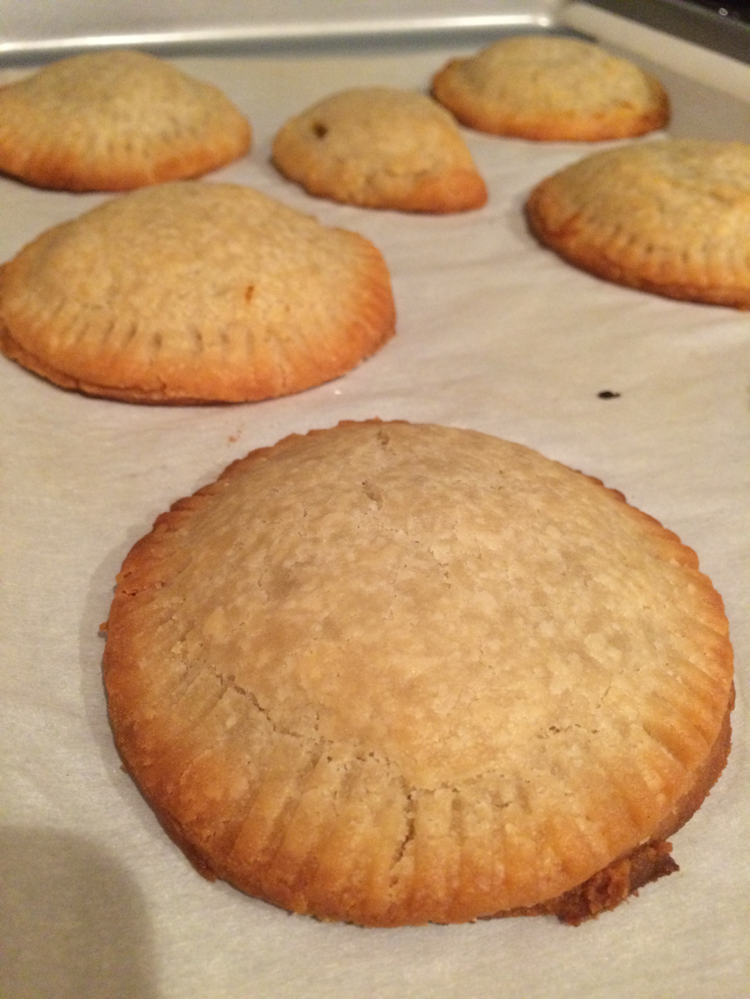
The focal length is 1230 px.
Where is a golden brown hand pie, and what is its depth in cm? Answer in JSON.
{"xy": [419, 680], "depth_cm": 20.7}
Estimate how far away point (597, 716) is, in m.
0.211
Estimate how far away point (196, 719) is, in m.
0.216
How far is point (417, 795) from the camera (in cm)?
20.3
